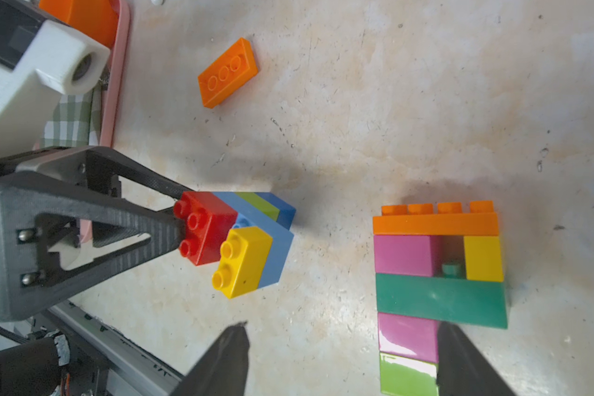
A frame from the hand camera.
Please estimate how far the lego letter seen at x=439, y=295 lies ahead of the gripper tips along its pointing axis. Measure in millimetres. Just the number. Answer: 44
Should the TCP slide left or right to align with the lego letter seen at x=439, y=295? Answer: right
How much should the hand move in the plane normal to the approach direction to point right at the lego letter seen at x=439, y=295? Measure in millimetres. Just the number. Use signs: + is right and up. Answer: (45, -36)
